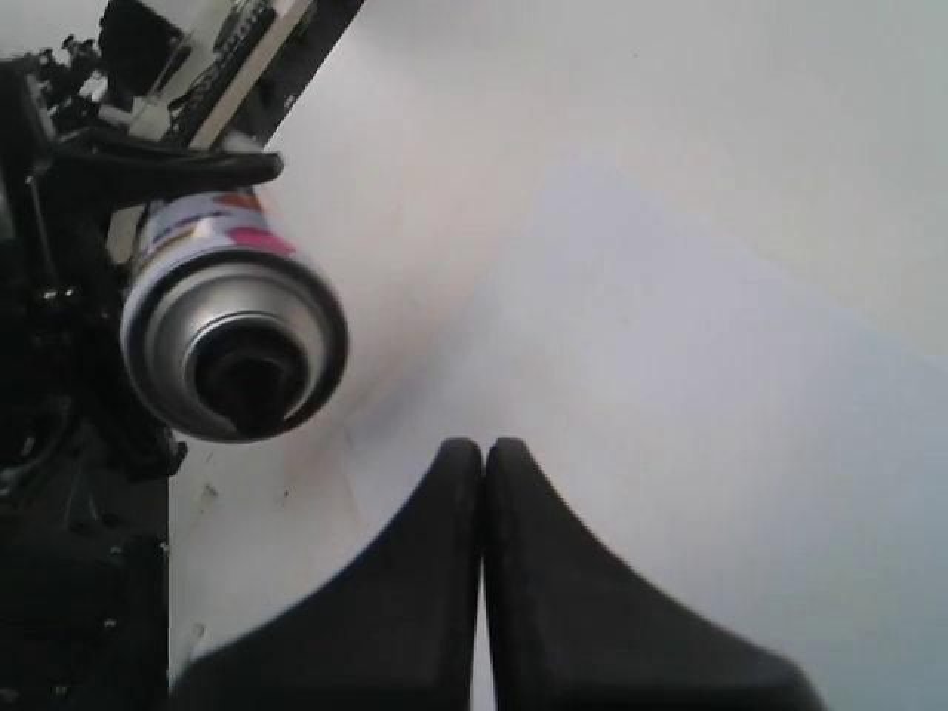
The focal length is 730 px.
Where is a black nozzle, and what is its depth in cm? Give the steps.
Pixel: (252, 369)
Endpoints: (209, 338), (291, 409)
Size in pixels = sqrt((291 - 209)^2 + (409 - 338)^2) = 108 px
Physical size: about 3.0 cm
Depth = focal length * physical size / size in pixels = 730 * 3.0 / 108 = 20.3 cm
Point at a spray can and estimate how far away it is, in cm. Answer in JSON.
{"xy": [234, 334], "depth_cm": 19.5}
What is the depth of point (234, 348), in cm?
19.5
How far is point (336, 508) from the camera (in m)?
0.427
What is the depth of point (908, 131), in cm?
26.7
